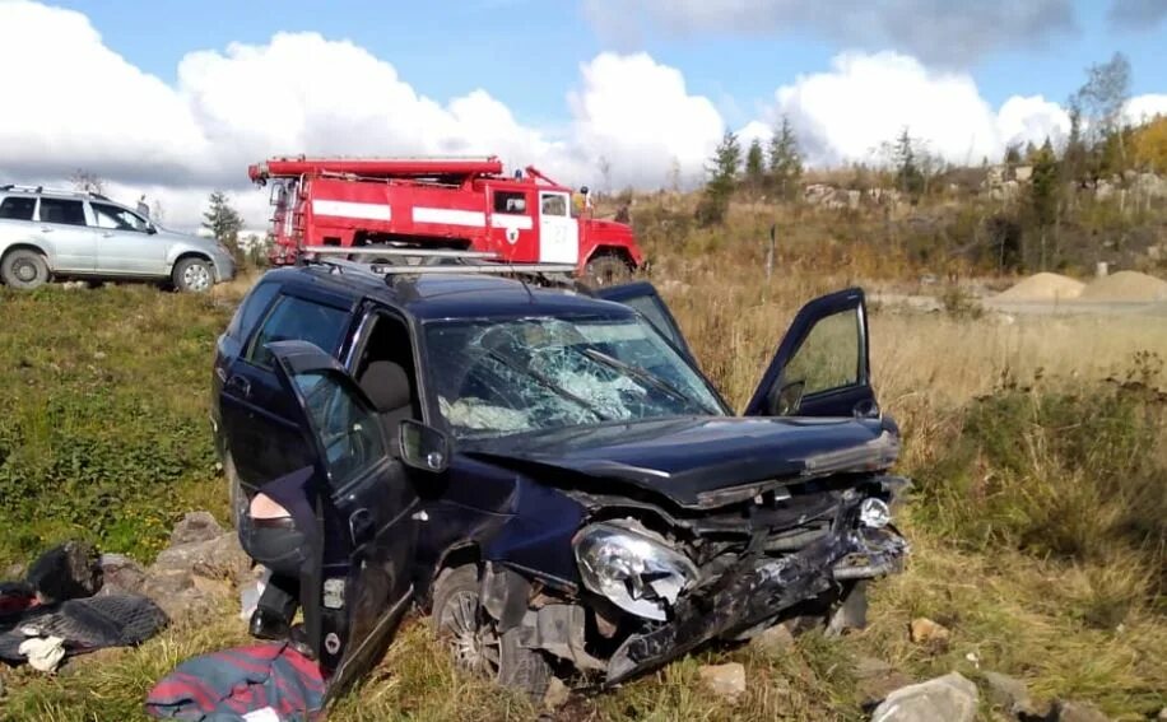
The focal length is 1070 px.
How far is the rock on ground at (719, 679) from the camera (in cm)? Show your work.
Endpoints: (699, 677), (746, 677)
Actual size ≈ 18.3 cm
Apparent size = 746 − 699 = 47 px
Depth = focal length × actual size ÷ apparent size = 1070 × 18.3 ÷ 47 = 416.6 cm
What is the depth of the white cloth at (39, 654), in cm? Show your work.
Endpoints: (19, 652), (66, 652)
Actual size ≈ 19.7 cm
Apparent size = 66 − 19 = 47 px
Depth = focal length × actual size ÷ apparent size = 1070 × 19.7 ÷ 47 = 448.5 cm
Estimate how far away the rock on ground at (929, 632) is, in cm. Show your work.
Endpoints: (908, 631), (949, 631)
Actual size ≈ 19.7 cm
Apparent size = 949 − 908 = 41 px
Depth = focal length × actual size ÷ apparent size = 1070 × 19.7 ÷ 41 = 514.1 cm
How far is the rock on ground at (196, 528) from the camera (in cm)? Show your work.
Endpoints: (169, 537), (223, 528)
Actual size ≈ 34.4 cm
Apparent size = √((223 − 169)² + (537 − 528)²) = 55 px
Depth = focal length × actual size ÷ apparent size = 1070 × 34.4 ÷ 55 = 669.2 cm
